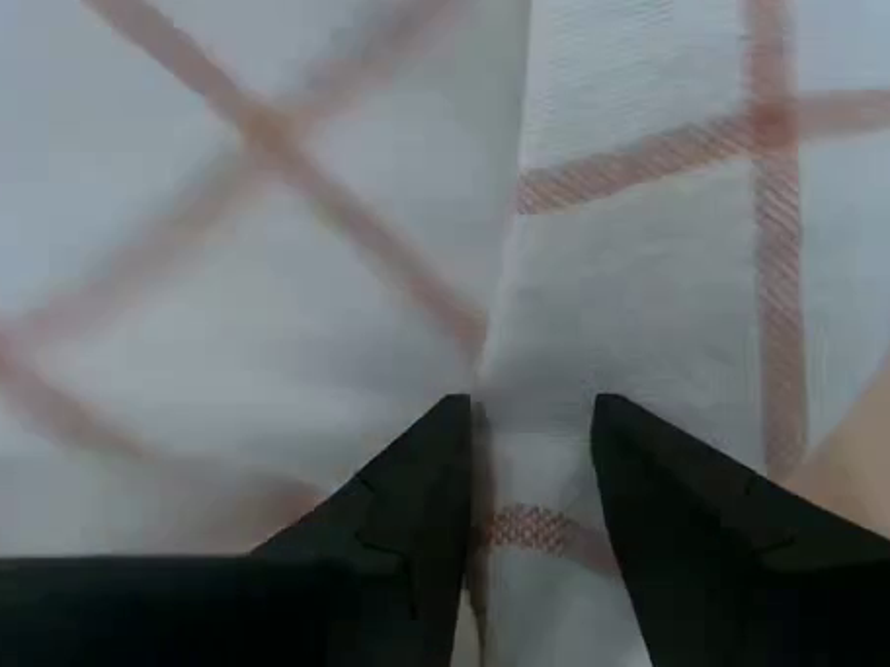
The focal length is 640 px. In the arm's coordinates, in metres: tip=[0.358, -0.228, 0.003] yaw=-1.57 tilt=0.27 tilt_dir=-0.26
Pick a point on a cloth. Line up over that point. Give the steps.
Cloth: at (280, 199)
Going straight down, the gripper lands at: (545, 426)
Error right in the picture ≈ -0.044 m
Error up in the picture ≈ 0.038 m
Picture right, in the arm's axes = (cos(yaw), sin(yaw)) = (cos(-1.57), sin(-1.57)) = (0.001, -1.000)
Picture up, in the arm's axes = (-sin(yaw), cos(yaw)) = (1.000, 0.001)
Move = error right * picture right + error up * picture up = -0.044 * (0.001, -1.000) + 0.038 * (1.000, 0.001) = (0.038, 0.044) m
Goal = tip + move = (0.358, -0.228) + (0.038, 0.044) = (0.396, -0.184) m
Length of the move = sqrt(0.038^2 + 0.044^2) = 0.058 m
Lined up already (within 0.02 m)? 0.058 >= 0.02, so no
